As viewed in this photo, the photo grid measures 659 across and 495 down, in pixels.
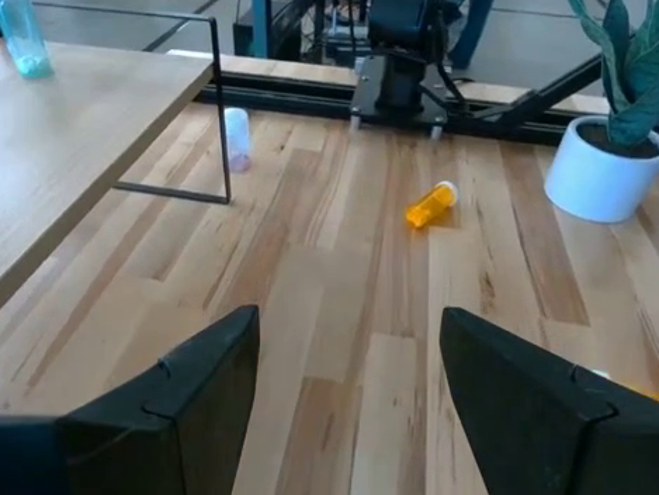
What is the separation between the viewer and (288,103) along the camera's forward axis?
630 mm

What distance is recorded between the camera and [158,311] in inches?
14.46

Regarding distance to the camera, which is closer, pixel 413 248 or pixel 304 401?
pixel 304 401

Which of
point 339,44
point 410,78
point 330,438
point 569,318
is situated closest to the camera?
point 330,438

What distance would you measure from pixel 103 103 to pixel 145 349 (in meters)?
0.18

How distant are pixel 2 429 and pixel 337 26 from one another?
10.241 feet

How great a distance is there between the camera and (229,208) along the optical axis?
47.2cm

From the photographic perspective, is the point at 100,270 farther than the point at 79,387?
Yes

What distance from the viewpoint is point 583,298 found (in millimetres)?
403

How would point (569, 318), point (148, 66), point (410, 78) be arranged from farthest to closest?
1. point (410, 78)
2. point (569, 318)
3. point (148, 66)

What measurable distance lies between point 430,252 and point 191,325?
22.8 cm

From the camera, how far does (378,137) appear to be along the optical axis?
1.982 feet

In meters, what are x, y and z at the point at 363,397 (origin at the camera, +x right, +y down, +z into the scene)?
(0.024, 0.106, 0.321)

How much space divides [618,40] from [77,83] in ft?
1.52

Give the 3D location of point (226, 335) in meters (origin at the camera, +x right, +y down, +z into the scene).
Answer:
(-0.019, 0.017, 0.085)

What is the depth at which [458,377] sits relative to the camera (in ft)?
0.32

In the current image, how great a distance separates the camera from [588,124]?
19.19 inches

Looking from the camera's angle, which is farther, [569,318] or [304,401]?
[569,318]

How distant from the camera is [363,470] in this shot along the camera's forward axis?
28.4 cm

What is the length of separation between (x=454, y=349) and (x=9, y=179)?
25.3 cm

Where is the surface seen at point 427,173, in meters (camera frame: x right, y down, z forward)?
(0.116, -0.087, 0.542)

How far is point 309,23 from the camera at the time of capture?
8.609ft

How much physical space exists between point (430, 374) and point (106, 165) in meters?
0.26
